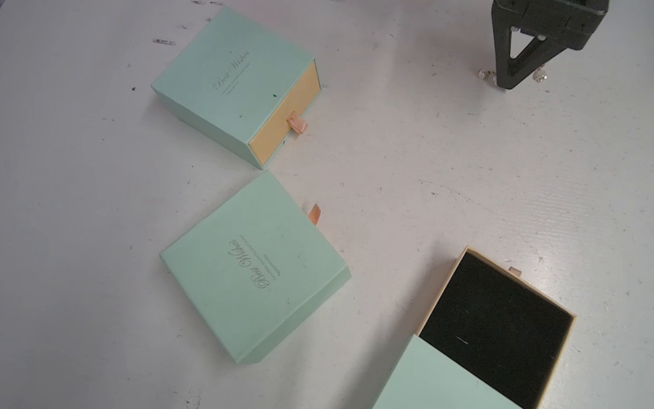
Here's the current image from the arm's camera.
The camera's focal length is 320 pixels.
Query: Could you estimate how far the point at column 588, row 34 is from the camera in cm?
Result: About 19.2 cm.
Query: Could you estimate how far the point at column 611, row 203 is from the camera in cm?
Result: About 24.0 cm.
Query: Could you estimate how far the point at column 646, row 114 is from the camera in cm?
Result: About 26.4 cm.
